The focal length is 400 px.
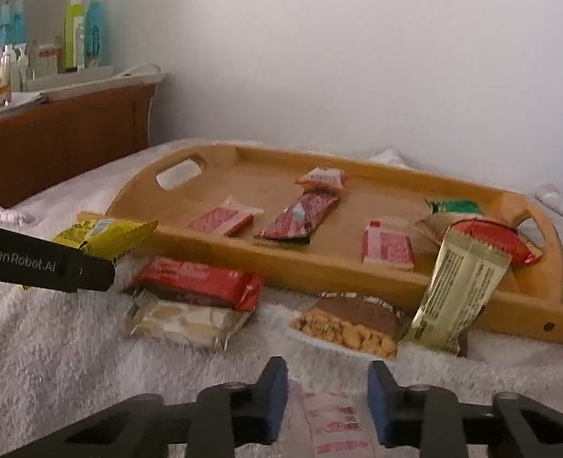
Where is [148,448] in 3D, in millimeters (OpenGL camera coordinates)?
(-28, -42, -70)

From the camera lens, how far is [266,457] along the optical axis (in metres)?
0.14

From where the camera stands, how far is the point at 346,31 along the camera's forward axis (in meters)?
0.64

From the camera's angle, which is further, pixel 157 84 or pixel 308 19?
pixel 157 84

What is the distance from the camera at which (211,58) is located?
2.437 ft

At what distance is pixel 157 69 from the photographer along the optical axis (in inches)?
30.67

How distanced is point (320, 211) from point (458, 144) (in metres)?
0.41

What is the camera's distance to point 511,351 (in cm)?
20.4

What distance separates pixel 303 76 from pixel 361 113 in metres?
0.12

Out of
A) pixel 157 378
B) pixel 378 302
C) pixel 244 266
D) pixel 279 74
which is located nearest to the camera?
pixel 157 378

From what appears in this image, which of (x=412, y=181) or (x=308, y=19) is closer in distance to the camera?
(x=412, y=181)

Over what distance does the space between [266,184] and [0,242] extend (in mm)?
300

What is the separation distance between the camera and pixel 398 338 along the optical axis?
208 millimetres

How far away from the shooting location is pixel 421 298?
22.3cm

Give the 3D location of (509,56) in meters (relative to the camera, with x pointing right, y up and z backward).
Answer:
(0.356, 0.290, -0.543)

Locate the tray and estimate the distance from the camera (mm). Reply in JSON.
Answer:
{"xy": [388, 281], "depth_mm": 227}

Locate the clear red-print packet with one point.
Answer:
(336, 429)

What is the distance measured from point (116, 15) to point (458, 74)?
72.5 cm

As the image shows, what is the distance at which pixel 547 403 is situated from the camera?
16.6 centimetres
